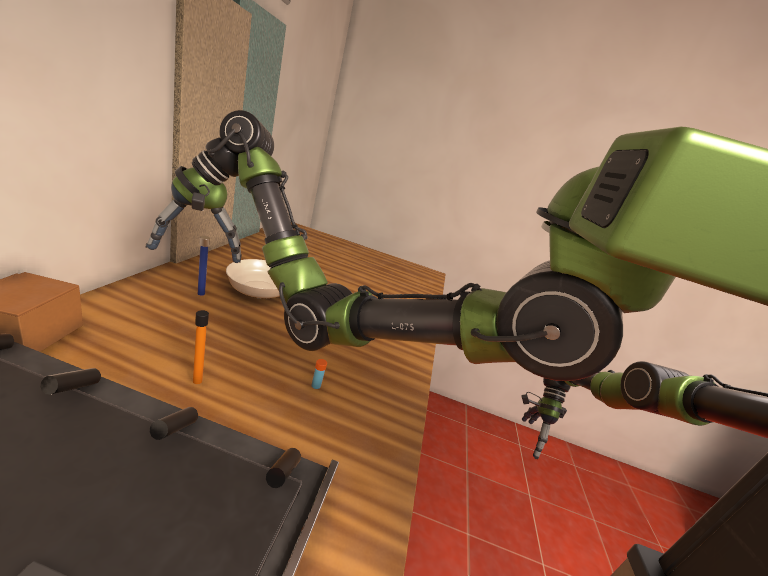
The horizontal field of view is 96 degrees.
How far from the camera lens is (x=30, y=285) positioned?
24.60 inches

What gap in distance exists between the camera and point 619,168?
238mm

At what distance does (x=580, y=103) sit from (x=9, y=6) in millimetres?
1840

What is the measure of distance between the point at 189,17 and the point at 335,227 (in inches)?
49.95

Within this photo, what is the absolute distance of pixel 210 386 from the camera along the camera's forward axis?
651 millimetres

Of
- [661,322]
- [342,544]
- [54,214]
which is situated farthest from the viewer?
[661,322]

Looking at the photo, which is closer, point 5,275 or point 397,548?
point 397,548

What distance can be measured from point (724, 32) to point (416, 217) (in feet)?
4.734

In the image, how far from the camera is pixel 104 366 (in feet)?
2.054

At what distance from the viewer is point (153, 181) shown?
0.873 m

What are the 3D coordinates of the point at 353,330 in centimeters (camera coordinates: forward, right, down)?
(53.1, -4.7, 6.5)

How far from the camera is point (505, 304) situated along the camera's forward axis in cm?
37.3

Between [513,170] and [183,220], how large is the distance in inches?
58.04

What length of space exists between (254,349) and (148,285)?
36.0 centimetres

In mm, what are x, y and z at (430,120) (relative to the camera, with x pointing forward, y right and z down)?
(1721, 231, -832)

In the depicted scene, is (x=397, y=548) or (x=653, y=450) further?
(x=653, y=450)

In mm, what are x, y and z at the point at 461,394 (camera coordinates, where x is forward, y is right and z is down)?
(2248, 503, 691)

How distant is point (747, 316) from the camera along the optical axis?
1737 mm

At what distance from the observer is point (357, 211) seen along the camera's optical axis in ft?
6.435

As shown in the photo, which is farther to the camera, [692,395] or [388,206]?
[388,206]

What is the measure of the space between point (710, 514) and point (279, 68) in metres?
1.451

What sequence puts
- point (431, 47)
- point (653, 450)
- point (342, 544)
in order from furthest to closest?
point (653, 450) → point (431, 47) → point (342, 544)

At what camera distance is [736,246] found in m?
0.202
